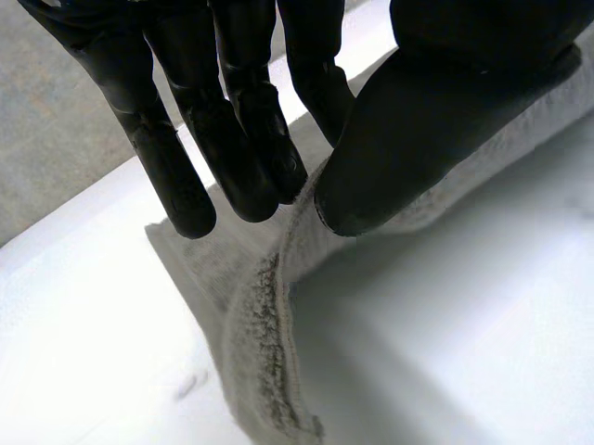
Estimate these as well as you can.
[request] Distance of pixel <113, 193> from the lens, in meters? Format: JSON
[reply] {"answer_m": 0.611}
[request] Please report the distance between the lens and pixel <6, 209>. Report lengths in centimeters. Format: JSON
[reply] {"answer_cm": 64.1}
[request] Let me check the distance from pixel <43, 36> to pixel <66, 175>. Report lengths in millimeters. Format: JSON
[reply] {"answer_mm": 228}
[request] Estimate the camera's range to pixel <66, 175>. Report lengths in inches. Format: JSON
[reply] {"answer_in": 26.1}
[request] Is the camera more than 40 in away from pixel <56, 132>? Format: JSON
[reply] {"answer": false}
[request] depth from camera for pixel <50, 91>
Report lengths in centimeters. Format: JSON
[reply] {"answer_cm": 60.4}
